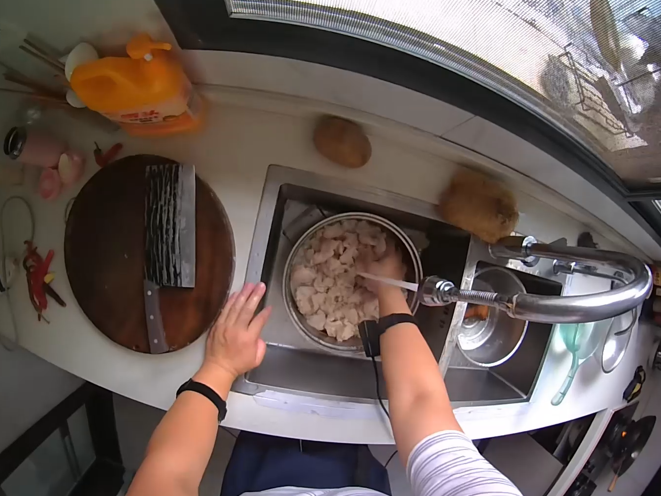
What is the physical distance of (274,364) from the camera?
648 mm

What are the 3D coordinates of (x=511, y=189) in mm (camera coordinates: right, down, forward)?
(342, -111, 487)

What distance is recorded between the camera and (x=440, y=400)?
367mm

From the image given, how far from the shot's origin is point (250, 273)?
0.482 metres

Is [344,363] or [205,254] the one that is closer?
[205,254]

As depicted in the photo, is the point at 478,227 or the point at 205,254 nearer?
the point at 205,254

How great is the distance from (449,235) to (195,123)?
632 mm

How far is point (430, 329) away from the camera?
592 mm

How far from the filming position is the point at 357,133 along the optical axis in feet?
1.450

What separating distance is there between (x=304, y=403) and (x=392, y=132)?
0.506 m

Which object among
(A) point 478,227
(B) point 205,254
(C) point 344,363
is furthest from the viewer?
(C) point 344,363

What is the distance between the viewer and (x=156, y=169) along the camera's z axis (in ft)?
1.344

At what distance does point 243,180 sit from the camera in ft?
1.557

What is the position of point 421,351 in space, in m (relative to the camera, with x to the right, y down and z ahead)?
(0.145, 0.162, 0.442)

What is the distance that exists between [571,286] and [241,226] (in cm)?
78.5

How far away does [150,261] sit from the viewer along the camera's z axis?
1.349ft

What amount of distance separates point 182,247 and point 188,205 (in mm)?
66

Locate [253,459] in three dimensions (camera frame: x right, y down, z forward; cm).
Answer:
(-15.4, 43.7, 49.9)

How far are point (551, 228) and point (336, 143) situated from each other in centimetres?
52.8

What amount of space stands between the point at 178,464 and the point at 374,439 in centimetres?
40.3

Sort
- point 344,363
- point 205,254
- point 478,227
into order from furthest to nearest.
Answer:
point 344,363, point 478,227, point 205,254

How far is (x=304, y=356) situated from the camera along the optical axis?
70.0 centimetres

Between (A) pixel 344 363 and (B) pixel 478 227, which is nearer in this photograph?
(B) pixel 478 227
